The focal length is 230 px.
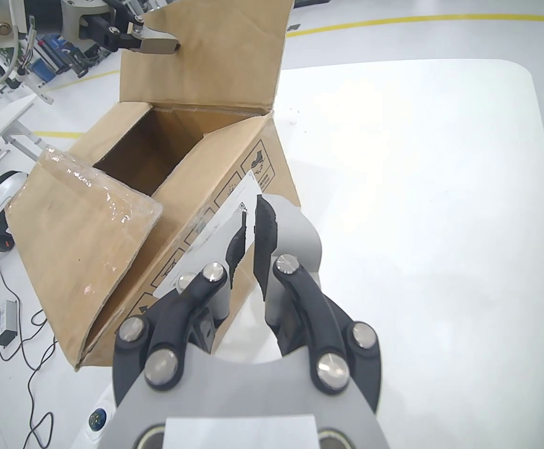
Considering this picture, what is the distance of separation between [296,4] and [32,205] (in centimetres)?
315.4

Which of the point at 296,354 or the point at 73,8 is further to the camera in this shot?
the point at 73,8

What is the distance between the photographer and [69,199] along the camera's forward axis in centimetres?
20.4

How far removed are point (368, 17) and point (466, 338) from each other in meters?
2.478

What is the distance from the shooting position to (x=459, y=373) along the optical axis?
20.3 centimetres

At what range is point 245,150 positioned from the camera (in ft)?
0.633

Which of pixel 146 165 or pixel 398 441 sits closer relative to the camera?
pixel 398 441

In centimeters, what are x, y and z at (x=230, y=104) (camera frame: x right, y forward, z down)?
(-4.5, 22.3, -12.2)

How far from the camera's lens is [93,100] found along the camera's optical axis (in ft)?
8.967

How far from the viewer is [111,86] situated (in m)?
2.784

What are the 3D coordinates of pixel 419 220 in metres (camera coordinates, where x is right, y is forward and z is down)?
(0.173, 0.278, -0.003)

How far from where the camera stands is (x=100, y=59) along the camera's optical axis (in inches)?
149.14

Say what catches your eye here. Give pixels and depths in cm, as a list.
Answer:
- white tag (241, 445): 4.6 cm
- white bench (407, 185): 30.5 cm
- long white label (243, 194): 21.4 cm
- box (222, 160): 19.4 cm

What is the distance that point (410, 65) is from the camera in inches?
16.43

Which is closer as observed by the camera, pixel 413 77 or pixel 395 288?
pixel 395 288

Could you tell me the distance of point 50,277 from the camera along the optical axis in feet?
0.549

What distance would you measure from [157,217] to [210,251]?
79 mm

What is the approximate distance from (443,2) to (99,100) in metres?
3.777
